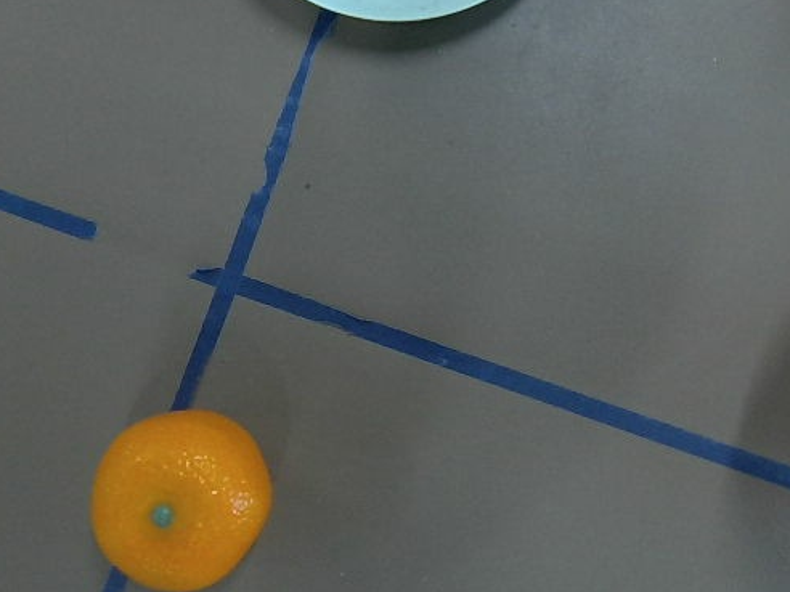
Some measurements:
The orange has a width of 7.3 centimeters.
